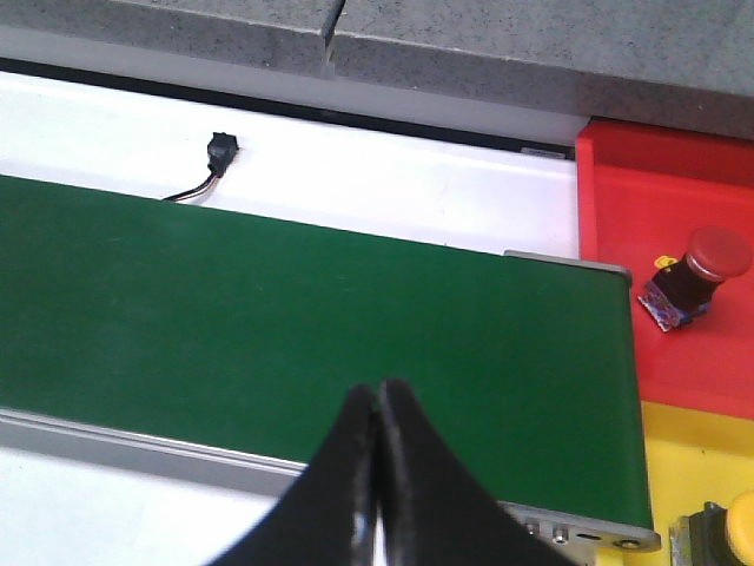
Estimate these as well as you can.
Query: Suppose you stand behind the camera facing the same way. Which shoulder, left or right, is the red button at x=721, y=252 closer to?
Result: Right.
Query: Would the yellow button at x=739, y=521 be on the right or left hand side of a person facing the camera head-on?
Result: Left.
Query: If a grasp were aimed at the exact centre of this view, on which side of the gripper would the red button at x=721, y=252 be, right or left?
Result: Right.
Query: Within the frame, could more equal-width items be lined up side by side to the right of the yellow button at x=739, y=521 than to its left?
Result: No.
